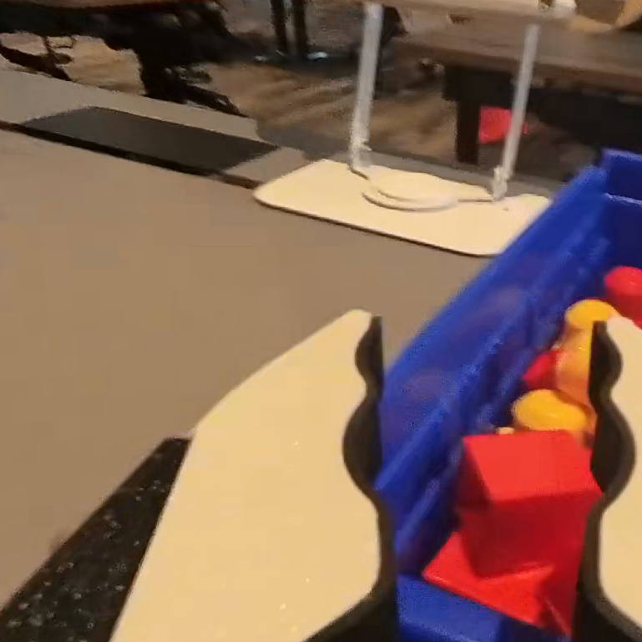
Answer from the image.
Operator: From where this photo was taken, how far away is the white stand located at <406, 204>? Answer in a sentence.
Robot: The z-distance from the camera to the white stand located at <406, 204> is 55.6 centimetres.
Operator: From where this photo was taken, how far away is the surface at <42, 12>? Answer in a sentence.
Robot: The z-distance from the camera to the surface at <42, 12> is 272.1 centimetres.
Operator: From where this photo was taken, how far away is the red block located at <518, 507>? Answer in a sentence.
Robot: The z-distance from the camera to the red block located at <518, 507> is 19.2 centimetres.
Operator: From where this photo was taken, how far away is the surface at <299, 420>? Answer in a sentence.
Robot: The z-distance from the camera to the surface at <299, 420> is 9.7 centimetres.
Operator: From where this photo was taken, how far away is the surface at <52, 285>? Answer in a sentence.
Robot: The z-distance from the camera to the surface at <52, 285> is 47.0 centimetres.
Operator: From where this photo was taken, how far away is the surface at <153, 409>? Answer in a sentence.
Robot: The z-distance from the camera to the surface at <153, 409> is 35.2 centimetres.
